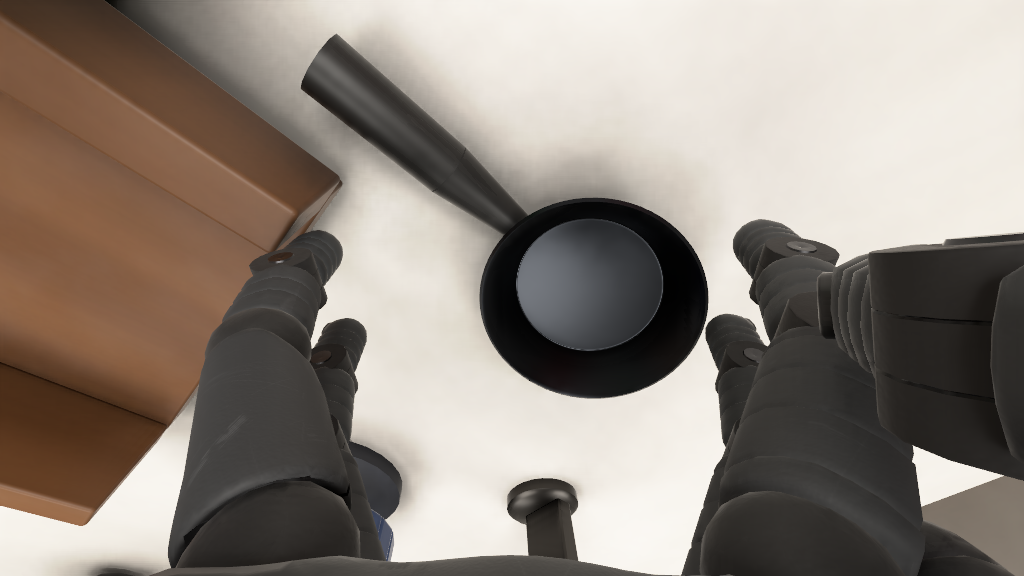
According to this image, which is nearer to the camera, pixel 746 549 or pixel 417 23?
pixel 746 549

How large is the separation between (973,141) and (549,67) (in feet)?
0.645

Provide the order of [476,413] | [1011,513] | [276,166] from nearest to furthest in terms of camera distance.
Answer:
1. [276,166]
2. [476,413]
3. [1011,513]

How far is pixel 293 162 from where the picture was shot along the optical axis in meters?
0.129

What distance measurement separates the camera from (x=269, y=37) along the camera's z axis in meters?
0.136

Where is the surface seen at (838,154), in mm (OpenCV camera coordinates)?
(148, -61, 168)

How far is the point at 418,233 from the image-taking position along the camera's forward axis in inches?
7.10

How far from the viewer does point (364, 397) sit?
24.1 cm

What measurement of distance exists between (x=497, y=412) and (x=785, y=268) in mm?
203

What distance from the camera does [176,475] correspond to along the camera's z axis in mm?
278

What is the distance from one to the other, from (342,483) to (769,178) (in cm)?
20.4

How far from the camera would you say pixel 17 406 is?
18.3cm

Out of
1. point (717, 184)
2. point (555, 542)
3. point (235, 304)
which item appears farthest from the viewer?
point (555, 542)

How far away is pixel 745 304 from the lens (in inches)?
8.37

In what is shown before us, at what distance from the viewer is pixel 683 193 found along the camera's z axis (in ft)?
0.574

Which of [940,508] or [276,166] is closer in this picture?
[276,166]

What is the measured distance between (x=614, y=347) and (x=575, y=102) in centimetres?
12.0

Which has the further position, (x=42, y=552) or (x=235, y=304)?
(x=42, y=552)

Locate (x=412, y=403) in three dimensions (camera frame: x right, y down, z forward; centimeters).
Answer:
(-6.6, 7.7, 24.6)

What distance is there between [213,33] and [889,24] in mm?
254

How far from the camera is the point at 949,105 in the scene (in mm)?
159

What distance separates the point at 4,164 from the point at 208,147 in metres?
0.111

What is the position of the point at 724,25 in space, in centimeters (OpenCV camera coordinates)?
(8.0, -9.9, 14.0)
